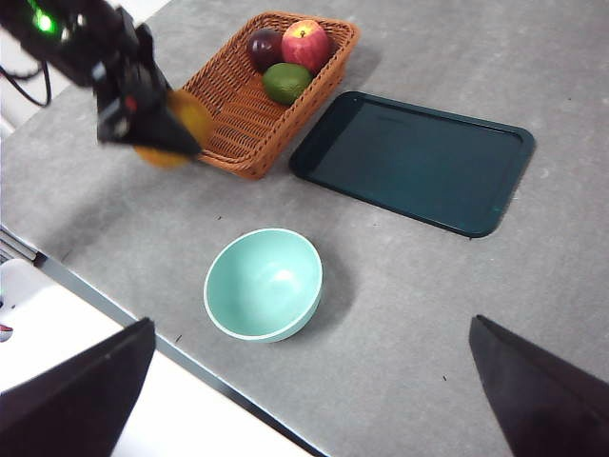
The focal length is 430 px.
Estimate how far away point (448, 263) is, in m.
0.445
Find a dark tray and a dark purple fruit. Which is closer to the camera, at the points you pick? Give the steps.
Dark tray: at (411, 159), depth ≈ 52.7 cm
Dark purple fruit: at (264, 45), depth ≈ 61.5 cm
Compare the depths: 52.7 < 61.5
Closer: dark tray
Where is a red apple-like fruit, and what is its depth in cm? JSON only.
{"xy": [305, 45], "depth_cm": 58.8}
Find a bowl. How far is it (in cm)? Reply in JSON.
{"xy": [264, 284], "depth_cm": 46.8}
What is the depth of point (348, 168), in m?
0.541
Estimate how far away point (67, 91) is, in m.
0.787
